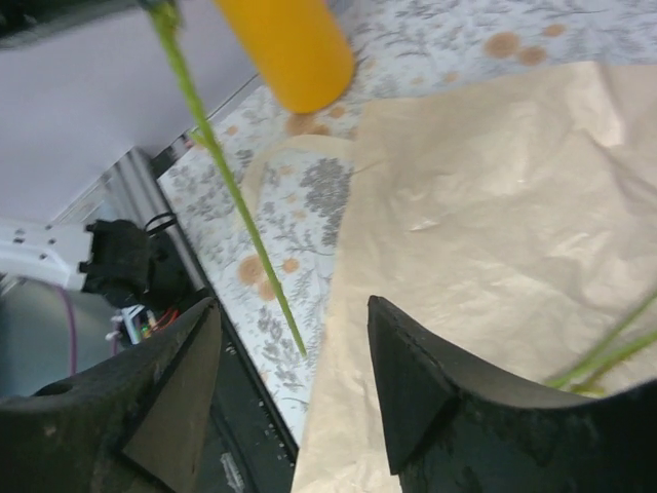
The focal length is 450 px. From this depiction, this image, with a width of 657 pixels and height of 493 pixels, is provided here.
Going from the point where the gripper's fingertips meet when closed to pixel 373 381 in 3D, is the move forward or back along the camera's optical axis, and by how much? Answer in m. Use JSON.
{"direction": "forward", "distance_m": 0.297}

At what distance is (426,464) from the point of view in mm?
85

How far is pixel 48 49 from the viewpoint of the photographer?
58.3 cm

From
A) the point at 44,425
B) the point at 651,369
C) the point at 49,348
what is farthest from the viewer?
the point at 49,348

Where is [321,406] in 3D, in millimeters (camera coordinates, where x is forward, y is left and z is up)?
(448, 7, -162)

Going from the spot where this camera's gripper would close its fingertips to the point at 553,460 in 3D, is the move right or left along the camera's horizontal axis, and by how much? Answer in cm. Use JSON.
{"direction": "right", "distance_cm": 3.7}

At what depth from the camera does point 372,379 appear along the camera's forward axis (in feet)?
1.463

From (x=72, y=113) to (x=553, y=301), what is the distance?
2.288ft

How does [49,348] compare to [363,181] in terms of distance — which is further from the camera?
[49,348]

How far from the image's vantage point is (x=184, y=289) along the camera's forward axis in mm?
566

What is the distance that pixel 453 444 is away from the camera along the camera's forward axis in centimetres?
7.1

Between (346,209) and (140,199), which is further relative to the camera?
(140,199)

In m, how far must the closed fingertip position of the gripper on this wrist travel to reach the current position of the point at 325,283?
0.362

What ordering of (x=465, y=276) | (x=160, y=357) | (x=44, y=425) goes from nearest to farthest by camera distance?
1. (x=44, y=425)
2. (x=160, y=357)
3. (x=465, y=276)

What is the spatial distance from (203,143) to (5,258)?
34.4cm

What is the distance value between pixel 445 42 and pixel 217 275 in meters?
0.419

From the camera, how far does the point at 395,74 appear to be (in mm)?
589

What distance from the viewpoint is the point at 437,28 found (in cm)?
59.1

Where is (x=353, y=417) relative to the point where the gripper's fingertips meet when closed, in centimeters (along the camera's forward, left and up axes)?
(28.7, -3.6, -14.8)

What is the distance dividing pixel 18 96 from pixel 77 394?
71.2 cm

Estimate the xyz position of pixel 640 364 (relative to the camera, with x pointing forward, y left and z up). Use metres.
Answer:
(0.372, -0.250, -0.095)

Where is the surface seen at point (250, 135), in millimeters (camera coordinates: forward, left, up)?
(651, 115, 164)

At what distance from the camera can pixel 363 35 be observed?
2.097 ft

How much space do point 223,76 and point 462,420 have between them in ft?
2.542

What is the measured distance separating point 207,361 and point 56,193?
766mm

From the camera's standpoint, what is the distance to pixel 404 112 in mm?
532

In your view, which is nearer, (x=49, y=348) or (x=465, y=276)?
(x=465, y=276)
